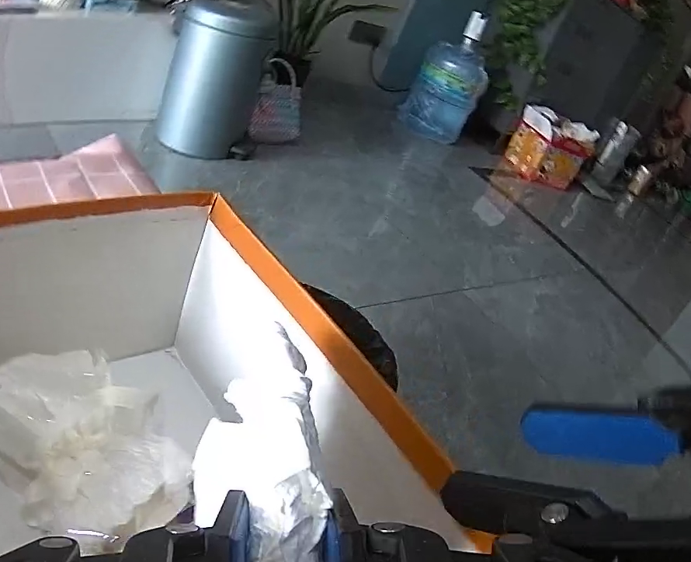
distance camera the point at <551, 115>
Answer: Roughly 255 cm.
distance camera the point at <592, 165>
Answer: Roughly 316 cm.
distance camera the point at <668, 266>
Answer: Roughly 254 cm.
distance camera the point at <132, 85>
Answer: Roughly 147 cm.
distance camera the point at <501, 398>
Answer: Roughly 120 cm.
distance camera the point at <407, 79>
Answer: Roughly 247 cm.
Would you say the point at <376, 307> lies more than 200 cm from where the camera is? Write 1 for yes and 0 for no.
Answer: 0
